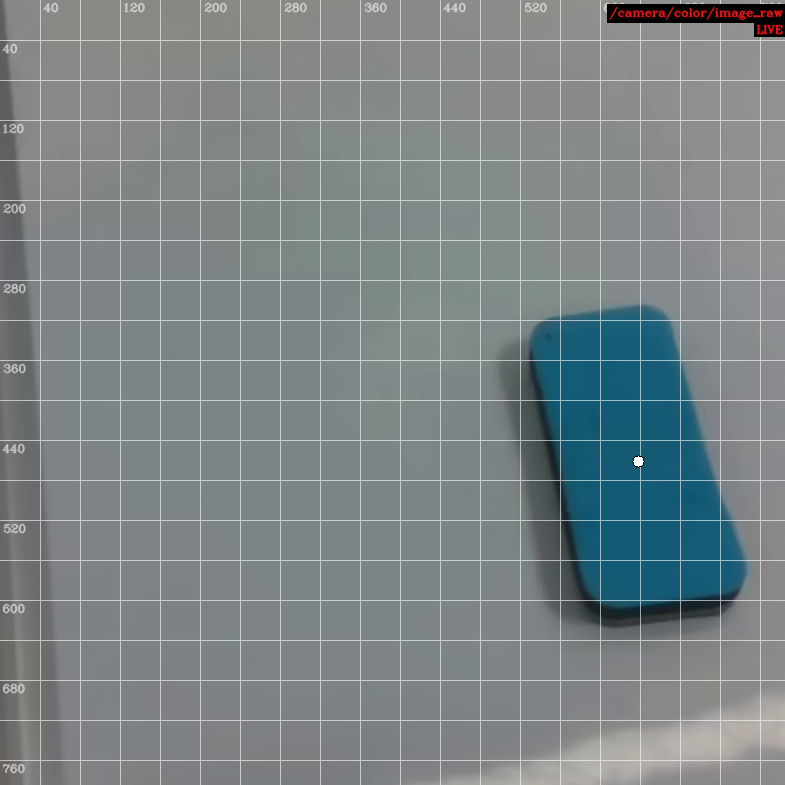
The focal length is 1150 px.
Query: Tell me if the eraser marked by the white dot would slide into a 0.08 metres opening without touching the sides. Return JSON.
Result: {"result": true}
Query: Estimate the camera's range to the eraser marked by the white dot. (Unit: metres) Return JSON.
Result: {"result_m": 0.389}
